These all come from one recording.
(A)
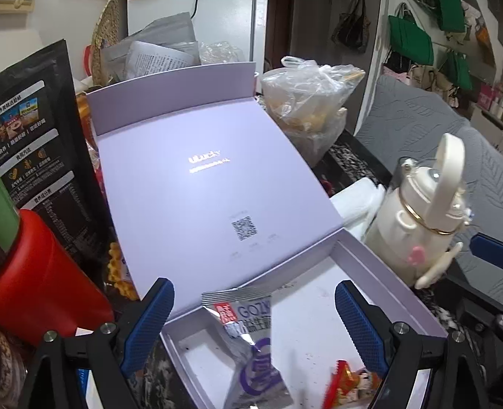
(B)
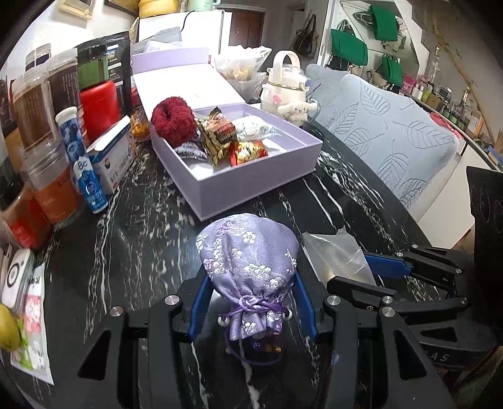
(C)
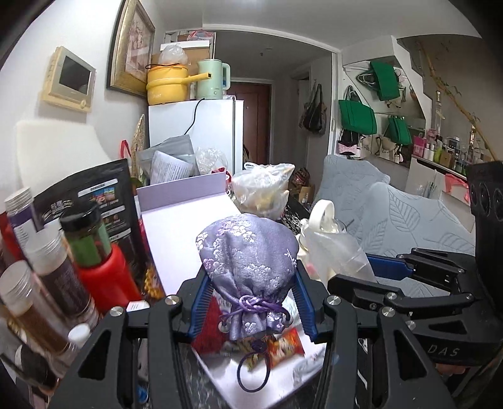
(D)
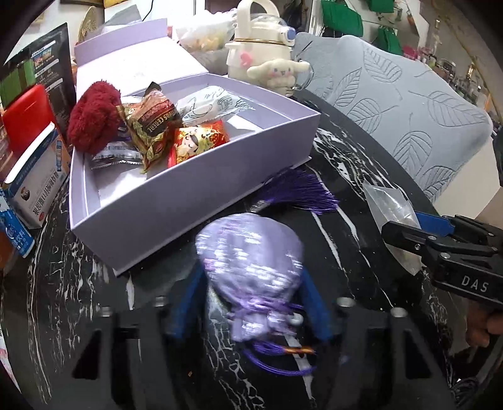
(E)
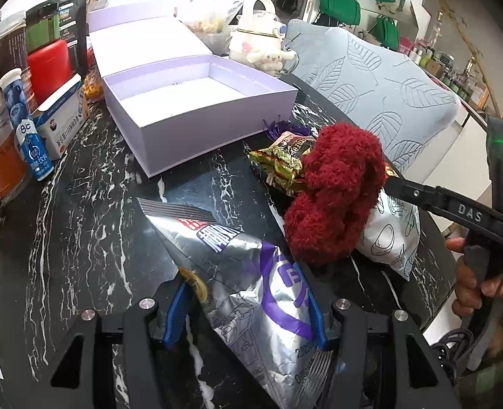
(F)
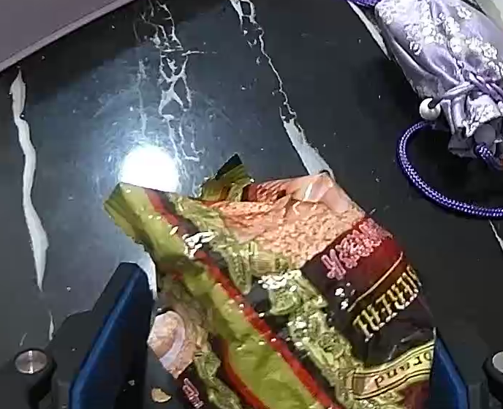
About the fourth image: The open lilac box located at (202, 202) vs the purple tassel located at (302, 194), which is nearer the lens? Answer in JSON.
{"result": "open lilac box"}
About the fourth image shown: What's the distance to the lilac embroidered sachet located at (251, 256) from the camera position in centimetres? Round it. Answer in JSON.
{"result_cm": 10}
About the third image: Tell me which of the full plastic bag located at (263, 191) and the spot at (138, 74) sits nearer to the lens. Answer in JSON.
{"result": "full plastic bag located at (263, 191)"}
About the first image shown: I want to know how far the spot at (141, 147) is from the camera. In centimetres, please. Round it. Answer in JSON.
{"result_cm": 22}
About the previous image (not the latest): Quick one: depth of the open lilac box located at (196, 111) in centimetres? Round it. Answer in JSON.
{"result_cm": 18}
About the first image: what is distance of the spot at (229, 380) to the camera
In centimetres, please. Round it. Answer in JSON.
{"result_cm": 16}
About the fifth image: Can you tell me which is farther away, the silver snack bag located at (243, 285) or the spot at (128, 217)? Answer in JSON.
{"result": "spot at (128, 217)"}
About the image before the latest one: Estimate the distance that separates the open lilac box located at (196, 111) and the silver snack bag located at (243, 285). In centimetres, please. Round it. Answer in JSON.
{"result_cm": 16}
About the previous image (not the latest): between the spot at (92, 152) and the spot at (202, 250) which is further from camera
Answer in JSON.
{"result": "spot at (92, 152)"}
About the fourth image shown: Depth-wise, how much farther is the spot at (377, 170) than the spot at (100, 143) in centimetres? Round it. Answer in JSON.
{"result_cm": 7}
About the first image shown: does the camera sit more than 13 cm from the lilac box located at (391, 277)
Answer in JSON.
{"result": true}
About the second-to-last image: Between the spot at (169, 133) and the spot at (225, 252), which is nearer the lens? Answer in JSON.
{"result": "spot at (225, 252)"}
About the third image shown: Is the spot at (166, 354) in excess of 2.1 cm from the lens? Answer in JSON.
{"result": true}
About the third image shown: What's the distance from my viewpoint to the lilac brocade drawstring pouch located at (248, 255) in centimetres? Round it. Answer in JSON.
{"result_cm": 10}
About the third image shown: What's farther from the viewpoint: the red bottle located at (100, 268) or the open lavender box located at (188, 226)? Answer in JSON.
{"result": "open lavender box"}
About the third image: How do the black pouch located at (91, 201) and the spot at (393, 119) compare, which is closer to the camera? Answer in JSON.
{"result": "black pouch located at (91, 201)"}
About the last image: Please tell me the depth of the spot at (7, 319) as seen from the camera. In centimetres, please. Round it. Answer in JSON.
{"result_cm": 12}
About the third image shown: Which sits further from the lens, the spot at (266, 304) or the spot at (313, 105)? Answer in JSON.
{"result": "spot at (313, 105)"}
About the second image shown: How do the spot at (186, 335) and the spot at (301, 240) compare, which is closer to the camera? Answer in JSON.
{"result": "spot at (186, 335)"}
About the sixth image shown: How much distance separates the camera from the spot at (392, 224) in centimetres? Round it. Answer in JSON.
{"result_cm": 14}
